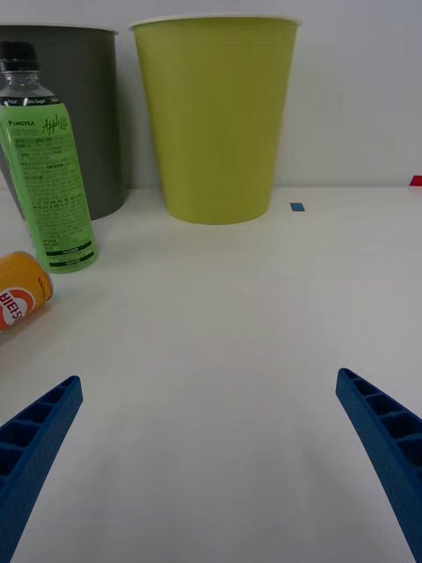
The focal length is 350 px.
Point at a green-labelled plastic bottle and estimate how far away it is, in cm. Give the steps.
Location: (48, 168)
Opposite edges: (19, 60), (65, 273)
Apparent size = √((65 − 19)² + (273 − 60)²) = 218 px
Actual size ≈ 19.3 cm
Depth = focal length × actual size / apparent size = 350 × 19.3 / 218 = 31.0 cm
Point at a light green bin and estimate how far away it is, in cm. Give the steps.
Location: (215, 115)
Opposite edges: (214, 16), (214, 224)
Apparent size = 224 − 16 = 208 px
Actual size ≈ 23.0 cm
Depth = focal length × actual size / apparent size = 350 × 23.0 / 208 = 38.7 cm
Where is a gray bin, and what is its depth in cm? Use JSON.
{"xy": [88, 124], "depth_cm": 43.6}
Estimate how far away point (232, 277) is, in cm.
35.9
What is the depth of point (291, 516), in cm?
16.8
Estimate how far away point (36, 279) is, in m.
0.290
